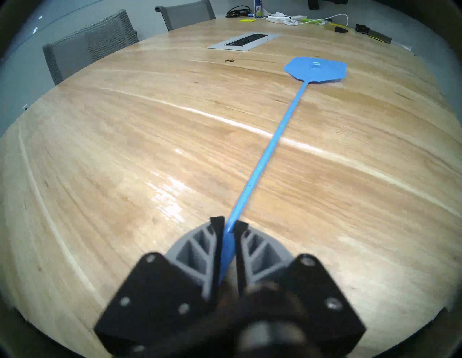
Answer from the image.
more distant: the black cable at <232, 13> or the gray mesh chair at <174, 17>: black cable
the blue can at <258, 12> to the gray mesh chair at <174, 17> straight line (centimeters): 49
